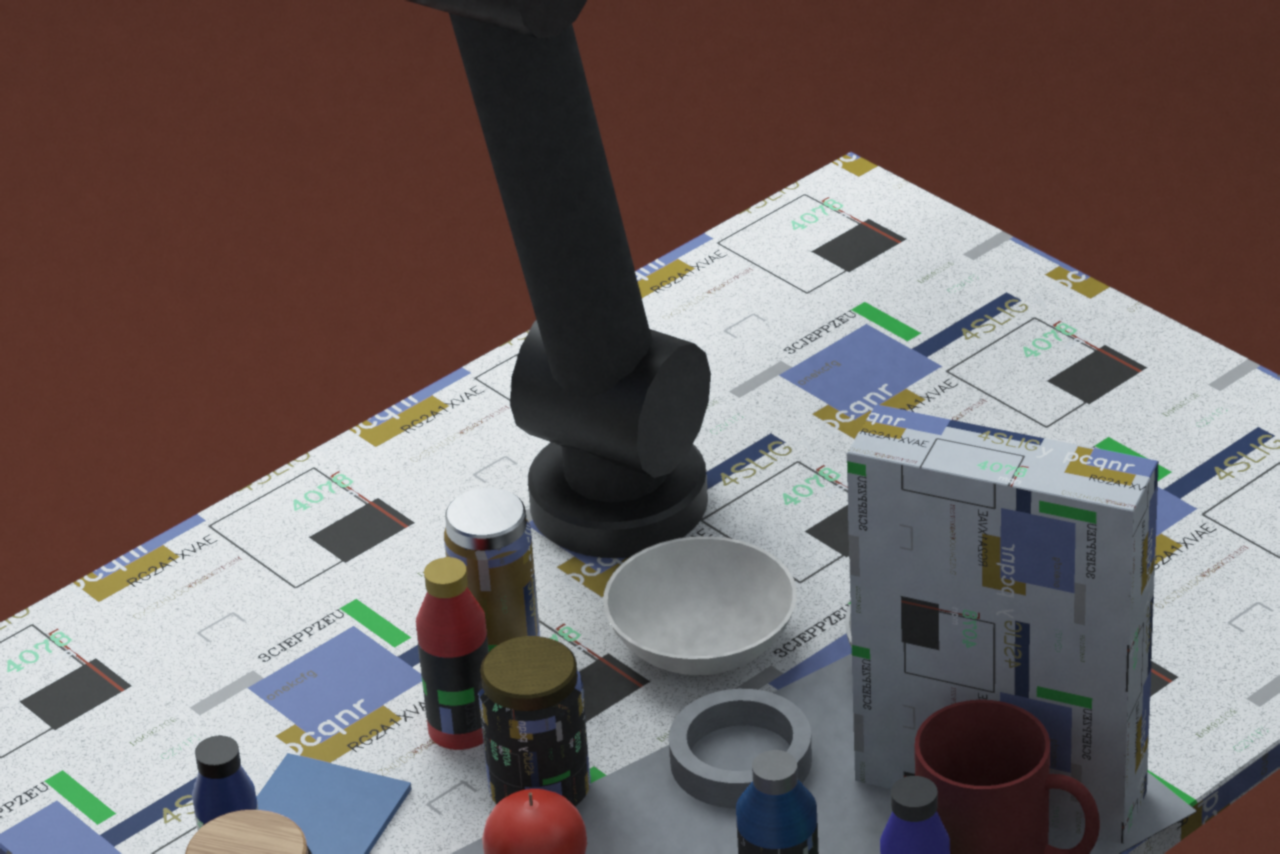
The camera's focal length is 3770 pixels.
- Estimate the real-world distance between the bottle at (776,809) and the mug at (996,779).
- about 0.18 m
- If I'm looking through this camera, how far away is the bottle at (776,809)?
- about 2.50 m
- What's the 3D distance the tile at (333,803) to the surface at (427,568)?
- about 0.18 m
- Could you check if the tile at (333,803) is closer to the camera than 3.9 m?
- yes
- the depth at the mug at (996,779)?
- about 2.59 m
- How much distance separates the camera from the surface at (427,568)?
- about 2.65 m
